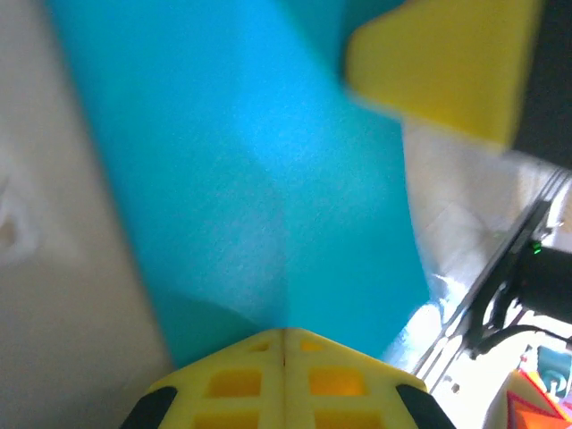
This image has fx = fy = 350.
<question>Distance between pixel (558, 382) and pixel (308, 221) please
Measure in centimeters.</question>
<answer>A straight line from pixel (558, 382) to pixel (308, 221) would be 82.9 centimeters long.</answer>
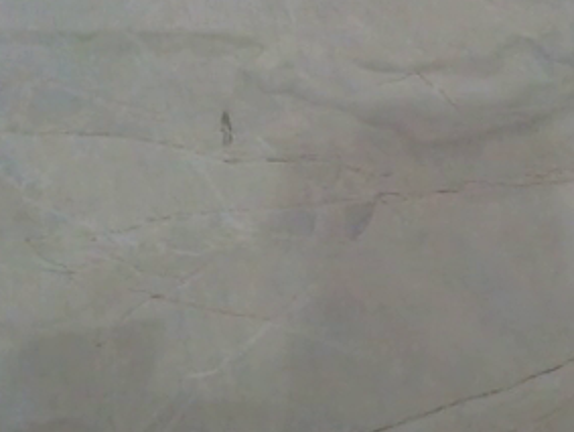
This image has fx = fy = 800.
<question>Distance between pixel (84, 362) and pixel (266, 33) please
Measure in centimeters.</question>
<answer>A straight line from pixel (84, 362) to pixel (266, 33) would be 10.0 centimeters long.</answer>
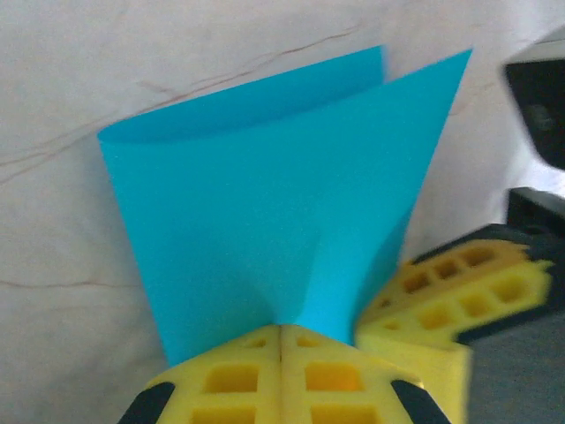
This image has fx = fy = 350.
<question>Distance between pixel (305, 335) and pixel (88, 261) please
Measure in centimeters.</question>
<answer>A straight line from pixel (305, 335) to pixel (88, 261) would be 5.0 centimeters long.</answer>
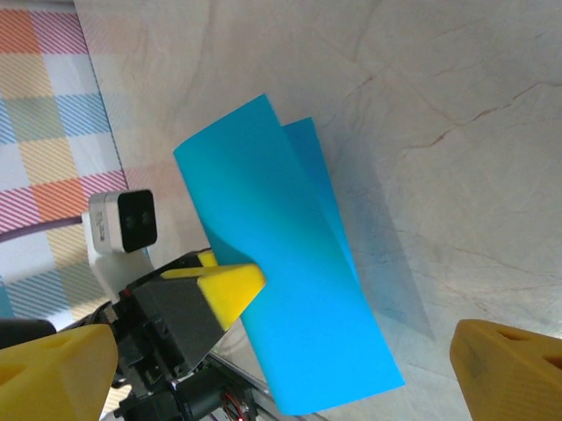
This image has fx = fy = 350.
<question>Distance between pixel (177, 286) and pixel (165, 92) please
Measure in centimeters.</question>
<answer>A straight line from pixel (177, 286) to pixel (165, 92) would be 32.0 centimeters long.</answer>
